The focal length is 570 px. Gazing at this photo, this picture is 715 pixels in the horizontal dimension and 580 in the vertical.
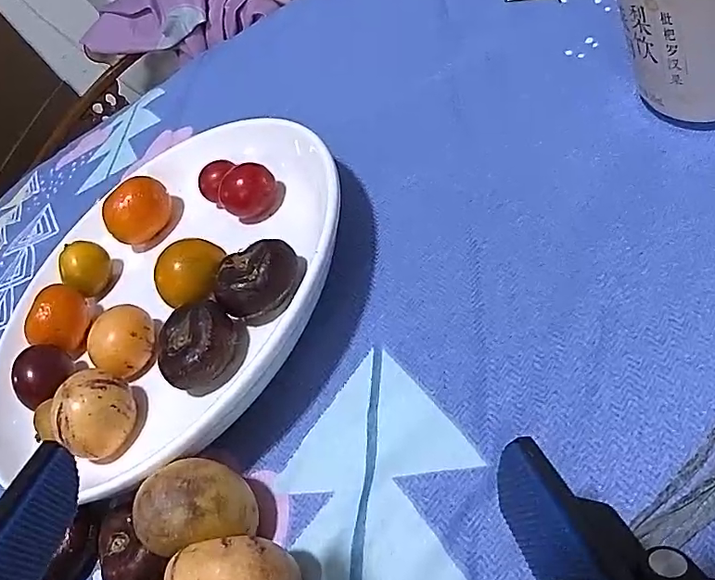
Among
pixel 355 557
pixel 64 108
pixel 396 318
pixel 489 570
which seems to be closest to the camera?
pixel 489 570

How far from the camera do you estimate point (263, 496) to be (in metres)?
0.217

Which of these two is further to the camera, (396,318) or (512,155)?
(512,155)

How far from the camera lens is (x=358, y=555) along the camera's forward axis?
184 mm

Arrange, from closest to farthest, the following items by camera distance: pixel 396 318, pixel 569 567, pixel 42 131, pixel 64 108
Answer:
1. pixel 569 567
2. pixel 396 318
3. pixel 42 131
4. pixel 64 108

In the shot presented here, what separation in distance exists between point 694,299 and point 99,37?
3.979 feet

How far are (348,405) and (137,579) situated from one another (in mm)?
113

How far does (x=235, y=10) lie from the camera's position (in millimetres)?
929

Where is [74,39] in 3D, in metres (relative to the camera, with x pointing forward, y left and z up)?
(1.285, 0.738, 0.679)

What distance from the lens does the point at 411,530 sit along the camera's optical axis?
7.17 inches

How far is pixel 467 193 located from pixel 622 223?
7.8cm

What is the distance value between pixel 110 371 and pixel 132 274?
98mm

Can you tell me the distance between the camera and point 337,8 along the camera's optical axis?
1.511 feet

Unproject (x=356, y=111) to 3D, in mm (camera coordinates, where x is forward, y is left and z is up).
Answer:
(354, -1, 114)

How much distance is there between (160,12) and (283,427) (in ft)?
3.426

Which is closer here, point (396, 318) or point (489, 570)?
point (489, 570)

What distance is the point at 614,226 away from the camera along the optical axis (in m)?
0.217

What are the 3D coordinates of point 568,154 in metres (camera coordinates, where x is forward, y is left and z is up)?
(0.252, -0.101, 0.063)

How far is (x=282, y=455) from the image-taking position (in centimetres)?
22.6

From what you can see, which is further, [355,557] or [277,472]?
[277,472]

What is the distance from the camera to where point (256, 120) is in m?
0.338

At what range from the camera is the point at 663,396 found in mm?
168

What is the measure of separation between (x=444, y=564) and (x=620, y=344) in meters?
0.096
